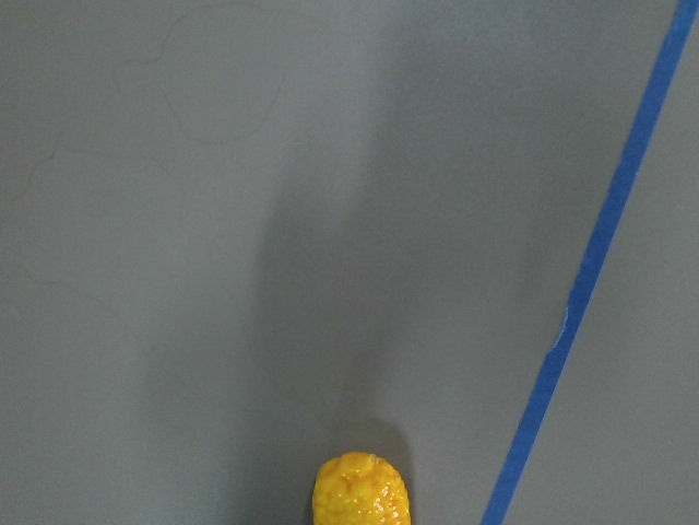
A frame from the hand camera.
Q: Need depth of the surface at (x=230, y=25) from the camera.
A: 0.238 m
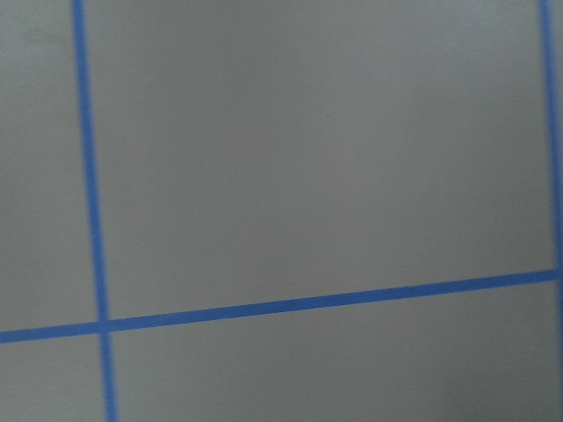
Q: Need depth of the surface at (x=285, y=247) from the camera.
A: 0.347 m
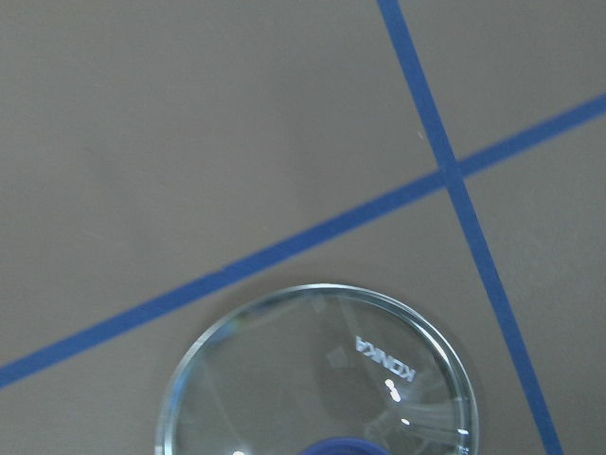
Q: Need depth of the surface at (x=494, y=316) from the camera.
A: 0.248 m
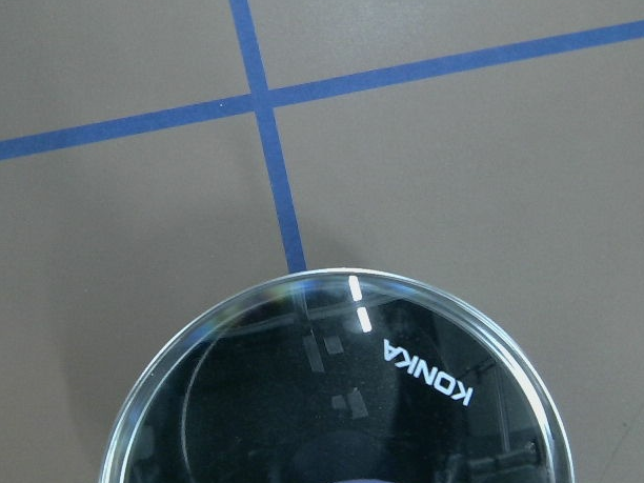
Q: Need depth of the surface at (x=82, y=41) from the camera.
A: 0.263 m
